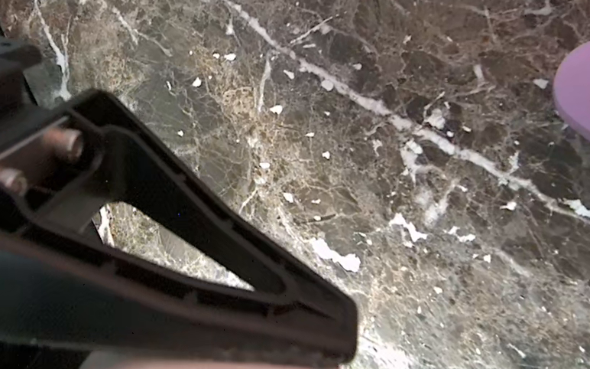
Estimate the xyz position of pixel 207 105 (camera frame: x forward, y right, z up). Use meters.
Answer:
(0.359, -0.064, 0.053)

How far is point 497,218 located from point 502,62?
0.253ft

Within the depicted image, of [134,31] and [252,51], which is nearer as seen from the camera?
[252,51]

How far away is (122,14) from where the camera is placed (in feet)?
1.33

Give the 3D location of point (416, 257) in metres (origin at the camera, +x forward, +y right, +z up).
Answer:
(0.294, 0.061, -0.035)

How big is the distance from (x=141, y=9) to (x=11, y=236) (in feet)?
1.19

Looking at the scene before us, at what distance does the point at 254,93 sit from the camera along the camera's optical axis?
13.63 inches

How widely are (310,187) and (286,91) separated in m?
0.06

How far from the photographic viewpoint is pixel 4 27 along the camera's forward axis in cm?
46.8

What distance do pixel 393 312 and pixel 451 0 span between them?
0.17m

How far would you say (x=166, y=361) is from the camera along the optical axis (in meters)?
0.09

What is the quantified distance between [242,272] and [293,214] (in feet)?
0.70

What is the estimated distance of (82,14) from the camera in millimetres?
425

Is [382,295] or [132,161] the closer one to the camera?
[132,161]

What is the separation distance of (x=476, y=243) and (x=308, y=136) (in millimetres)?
108

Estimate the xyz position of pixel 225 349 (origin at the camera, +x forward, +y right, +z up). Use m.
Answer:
(0.090, -0.013, -0.026)

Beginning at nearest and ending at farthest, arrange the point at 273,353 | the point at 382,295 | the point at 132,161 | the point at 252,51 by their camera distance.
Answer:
the point at 273,353
the point at 132,161
the point at 382,295
the point at 252,51

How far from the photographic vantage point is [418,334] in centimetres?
28.9

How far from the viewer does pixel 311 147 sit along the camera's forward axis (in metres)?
0.33

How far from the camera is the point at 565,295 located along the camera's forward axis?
26.8cm

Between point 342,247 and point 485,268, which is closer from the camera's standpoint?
point 485,268

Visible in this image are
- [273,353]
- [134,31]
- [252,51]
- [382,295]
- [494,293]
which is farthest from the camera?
[134,31]

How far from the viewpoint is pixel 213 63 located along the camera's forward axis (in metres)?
0.36
